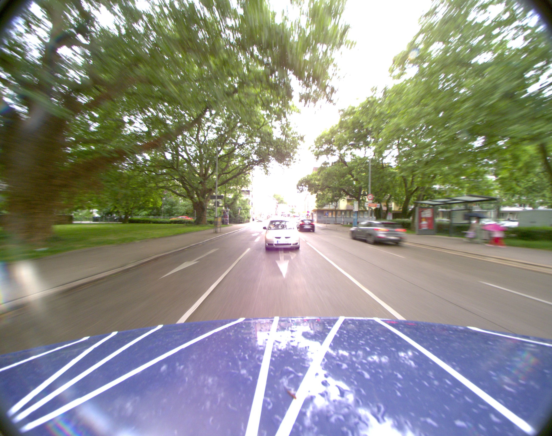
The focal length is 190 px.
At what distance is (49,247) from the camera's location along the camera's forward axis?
25.1 feet

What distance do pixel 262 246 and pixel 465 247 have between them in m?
10.8

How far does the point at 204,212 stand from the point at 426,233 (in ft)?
79.0

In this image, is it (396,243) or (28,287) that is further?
(396,243)

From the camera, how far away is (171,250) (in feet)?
30.9

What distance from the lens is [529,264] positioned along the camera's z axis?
666 cm

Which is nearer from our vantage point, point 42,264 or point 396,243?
point 42,264

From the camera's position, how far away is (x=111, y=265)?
6611 mm

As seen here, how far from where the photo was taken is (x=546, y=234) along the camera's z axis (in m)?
10.7

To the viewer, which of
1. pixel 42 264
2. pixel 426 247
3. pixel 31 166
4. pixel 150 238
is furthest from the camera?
pixel 150 238

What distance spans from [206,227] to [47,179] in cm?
1652

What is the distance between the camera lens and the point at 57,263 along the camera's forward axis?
6419 millimetres

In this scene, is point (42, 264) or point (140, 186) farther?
point (140, 186)

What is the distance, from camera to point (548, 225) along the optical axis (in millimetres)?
11890

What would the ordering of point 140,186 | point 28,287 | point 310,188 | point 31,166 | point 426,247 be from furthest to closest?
1. point 310,188
2. point 140,186
3. point 426,247
4. point 31,166
5. point 28,287

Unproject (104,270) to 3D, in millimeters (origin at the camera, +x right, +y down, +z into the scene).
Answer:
(-5373, 1562, 6048)

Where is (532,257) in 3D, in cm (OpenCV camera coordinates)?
(1005, 147, 761)

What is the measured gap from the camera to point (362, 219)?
54.6m

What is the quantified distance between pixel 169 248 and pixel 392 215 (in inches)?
2318

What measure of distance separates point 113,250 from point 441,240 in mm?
19046

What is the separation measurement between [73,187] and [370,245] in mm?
14708

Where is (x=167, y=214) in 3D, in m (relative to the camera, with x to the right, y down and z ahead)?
(-24.24, -1.21, 42.90)

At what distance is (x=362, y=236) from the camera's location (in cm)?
1263
